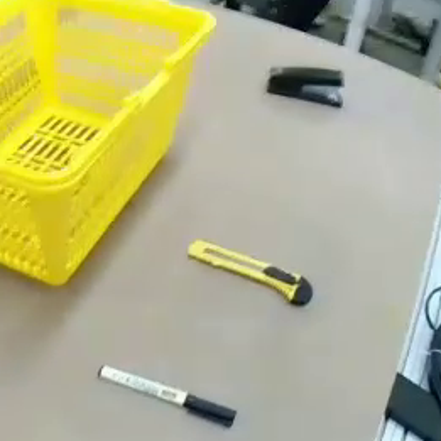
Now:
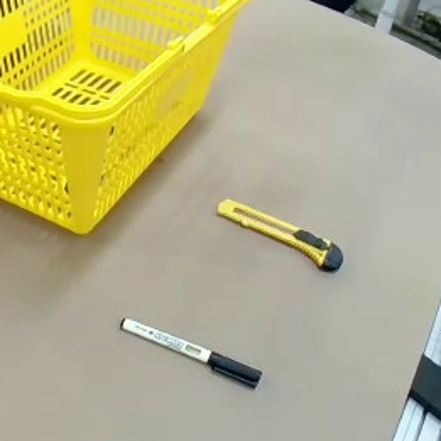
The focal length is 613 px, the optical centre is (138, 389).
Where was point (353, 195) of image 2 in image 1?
[323, 224]
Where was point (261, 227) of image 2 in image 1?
[231, 266]
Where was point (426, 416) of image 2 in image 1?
[407, 435]
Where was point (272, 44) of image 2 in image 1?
[239, 73]
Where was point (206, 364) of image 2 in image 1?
[182, 406]
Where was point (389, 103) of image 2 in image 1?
[357, 125]
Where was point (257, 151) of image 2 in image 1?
[226, 187]
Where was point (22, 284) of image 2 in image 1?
[3, 338]
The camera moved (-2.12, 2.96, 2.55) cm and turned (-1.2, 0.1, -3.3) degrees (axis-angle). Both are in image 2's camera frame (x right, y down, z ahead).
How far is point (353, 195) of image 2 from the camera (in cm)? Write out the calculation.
Same point in image 1: (323, 224)
Lens distortion: too large to triangulate
Estimated depth ≈ 67.8 cm
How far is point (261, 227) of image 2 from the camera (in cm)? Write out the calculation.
Same point in image 1: (231, 266)
Lens distortion: too large to triangulate
Estimated depth ≈ 62.9 cm
